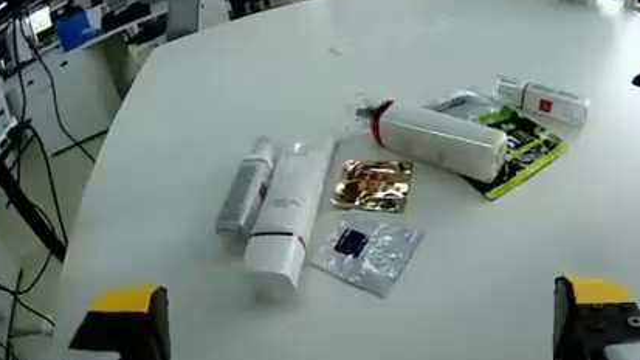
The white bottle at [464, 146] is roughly 46 mm across.
